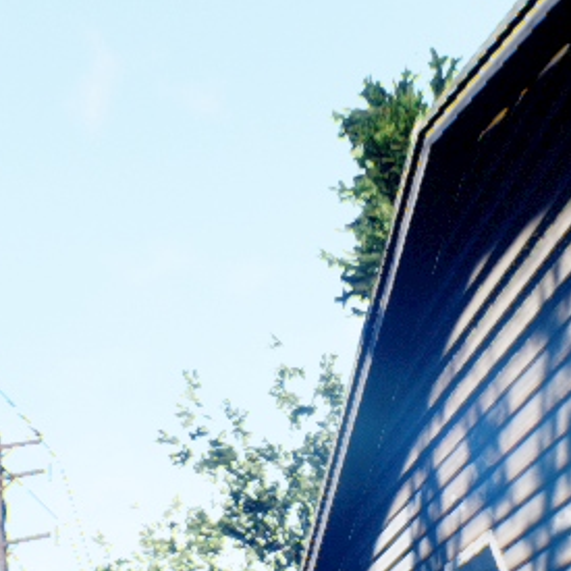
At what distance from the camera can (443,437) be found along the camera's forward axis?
6.76 metres

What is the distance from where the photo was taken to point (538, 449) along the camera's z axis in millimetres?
5326

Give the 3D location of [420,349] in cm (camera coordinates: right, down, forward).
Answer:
(151, 72, 727)

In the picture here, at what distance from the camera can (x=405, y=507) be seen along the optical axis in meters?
7.45

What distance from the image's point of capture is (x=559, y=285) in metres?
5.24

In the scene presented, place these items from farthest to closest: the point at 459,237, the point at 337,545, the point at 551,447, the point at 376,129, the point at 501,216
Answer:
the point at 376,129 → the point at 337,545 → the point at 459,237 → the point at 501,216 → the point at 551,447

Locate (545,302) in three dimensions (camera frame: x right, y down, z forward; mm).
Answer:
(2181, 130, 5394)

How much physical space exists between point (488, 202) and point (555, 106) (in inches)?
41.2

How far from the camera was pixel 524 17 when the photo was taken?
5076mm

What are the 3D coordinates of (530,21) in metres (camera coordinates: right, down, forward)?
(1.79, -1.84, 5.03)

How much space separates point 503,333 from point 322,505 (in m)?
3.83

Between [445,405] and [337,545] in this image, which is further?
[337,545]

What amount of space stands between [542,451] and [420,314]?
2.39 metres

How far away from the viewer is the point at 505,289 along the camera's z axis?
5.91 m

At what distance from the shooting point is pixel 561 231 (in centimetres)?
527

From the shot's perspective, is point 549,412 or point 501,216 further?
point 501,216

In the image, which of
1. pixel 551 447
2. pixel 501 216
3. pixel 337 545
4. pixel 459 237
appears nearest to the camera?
pixel 551 447

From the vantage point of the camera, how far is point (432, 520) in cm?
688

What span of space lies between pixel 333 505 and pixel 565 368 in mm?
4211

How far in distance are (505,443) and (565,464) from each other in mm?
804

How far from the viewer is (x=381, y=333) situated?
7.12m

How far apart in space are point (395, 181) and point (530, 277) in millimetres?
14075
